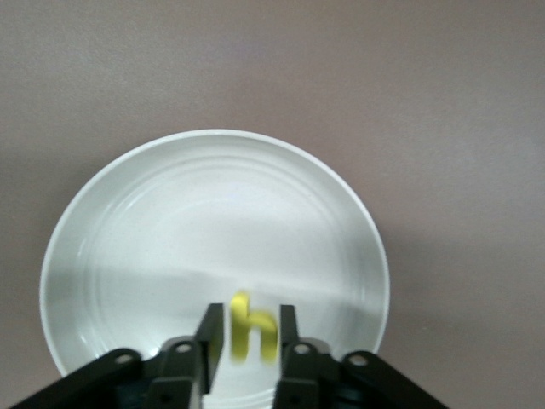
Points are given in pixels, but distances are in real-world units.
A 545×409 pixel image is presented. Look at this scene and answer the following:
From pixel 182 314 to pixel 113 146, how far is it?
0.11 meters

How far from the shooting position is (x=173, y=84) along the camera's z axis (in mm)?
194

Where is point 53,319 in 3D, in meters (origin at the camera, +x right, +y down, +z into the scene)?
(-0.124, 0.064, 0.183)

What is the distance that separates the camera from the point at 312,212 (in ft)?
0.66

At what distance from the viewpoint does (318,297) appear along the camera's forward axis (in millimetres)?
211

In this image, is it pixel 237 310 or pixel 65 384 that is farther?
pixel 237 310

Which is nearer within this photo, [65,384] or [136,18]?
[65,384]

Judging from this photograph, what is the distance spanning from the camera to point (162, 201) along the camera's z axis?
0.19 m

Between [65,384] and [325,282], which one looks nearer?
[65,384]

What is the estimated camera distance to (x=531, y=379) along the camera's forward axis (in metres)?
0.24

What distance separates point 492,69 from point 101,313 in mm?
287

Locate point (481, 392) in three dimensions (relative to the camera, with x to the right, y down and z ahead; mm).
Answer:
(151, 136, 238)

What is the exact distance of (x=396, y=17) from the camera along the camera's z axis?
199 millimetres

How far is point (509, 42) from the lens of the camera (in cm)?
20.7

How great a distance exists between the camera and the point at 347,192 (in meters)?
0.18

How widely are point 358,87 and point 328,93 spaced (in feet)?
0.06

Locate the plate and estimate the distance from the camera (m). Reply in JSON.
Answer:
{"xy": [170, 214], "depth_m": 0.197}

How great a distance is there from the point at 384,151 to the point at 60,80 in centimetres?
19.9
